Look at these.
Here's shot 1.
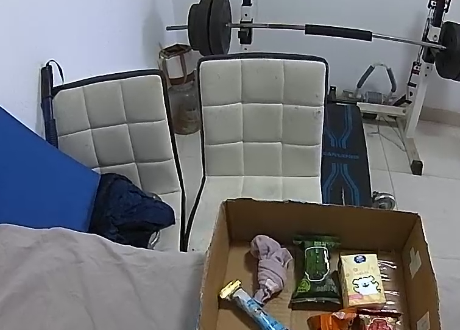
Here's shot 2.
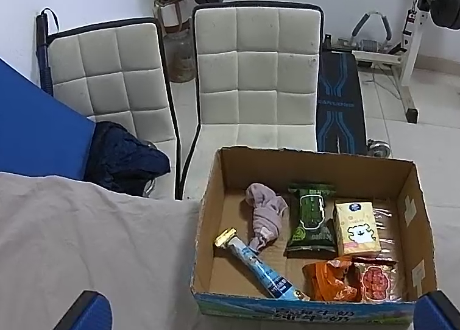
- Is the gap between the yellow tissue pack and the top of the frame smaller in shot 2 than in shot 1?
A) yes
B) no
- A
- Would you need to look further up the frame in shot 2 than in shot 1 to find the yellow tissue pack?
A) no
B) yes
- B
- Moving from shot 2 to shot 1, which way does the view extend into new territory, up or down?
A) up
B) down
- A
